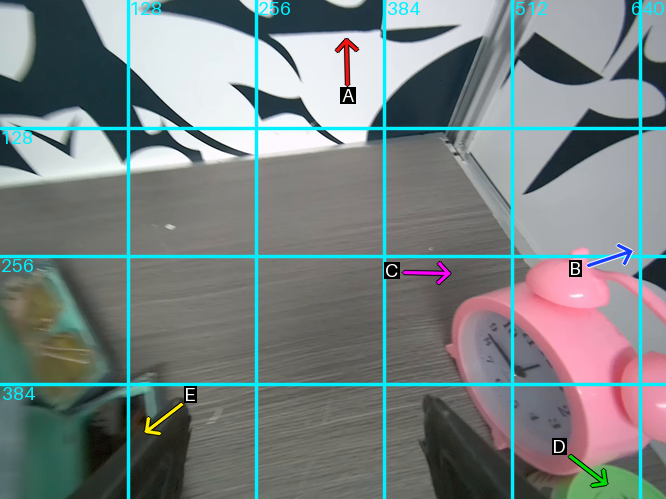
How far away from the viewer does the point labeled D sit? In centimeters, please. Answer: 16.8 centimetres
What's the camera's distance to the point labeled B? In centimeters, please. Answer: 30.0 centimetres
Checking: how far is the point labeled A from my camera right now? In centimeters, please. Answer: 36.2 centimetres
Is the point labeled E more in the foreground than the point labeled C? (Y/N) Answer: Y
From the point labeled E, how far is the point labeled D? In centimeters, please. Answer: 23.9 centimetres
